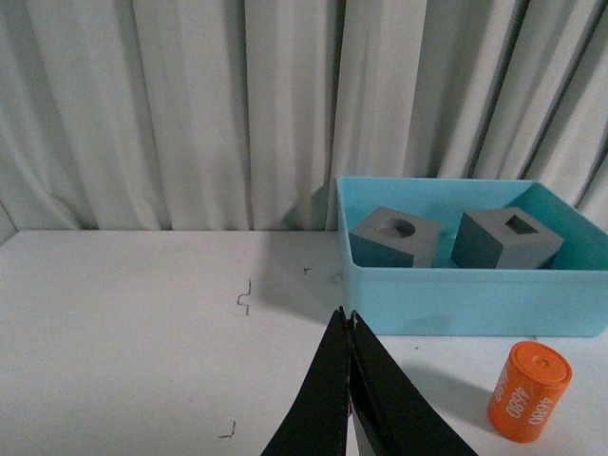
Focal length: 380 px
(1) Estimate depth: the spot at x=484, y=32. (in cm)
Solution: 47.2 centimeters
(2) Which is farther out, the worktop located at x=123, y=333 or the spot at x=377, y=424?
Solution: the worktop located at x=123, y=333
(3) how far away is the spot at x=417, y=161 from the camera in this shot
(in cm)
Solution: 58.5 centimeters
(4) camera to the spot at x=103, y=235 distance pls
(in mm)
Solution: 617 millimeters
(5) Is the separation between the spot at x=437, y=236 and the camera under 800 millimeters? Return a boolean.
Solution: true
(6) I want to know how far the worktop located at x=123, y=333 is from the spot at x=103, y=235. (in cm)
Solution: 24.0 centimeters
